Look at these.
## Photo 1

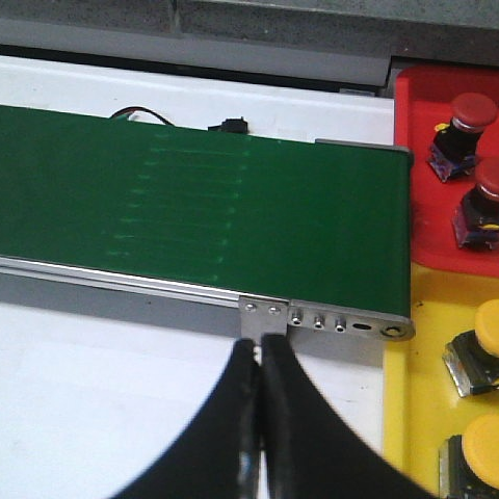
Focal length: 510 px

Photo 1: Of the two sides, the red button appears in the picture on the right.
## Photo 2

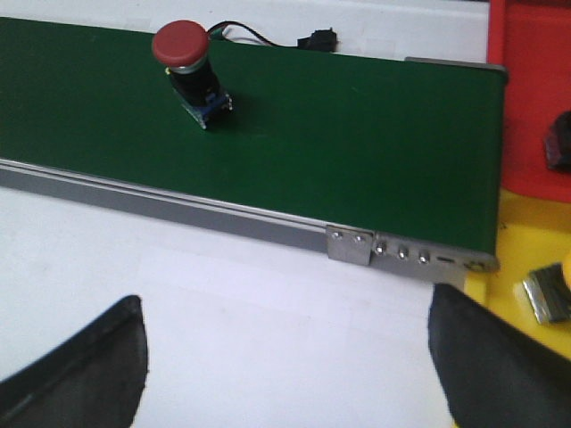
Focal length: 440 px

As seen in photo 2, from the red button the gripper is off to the right.
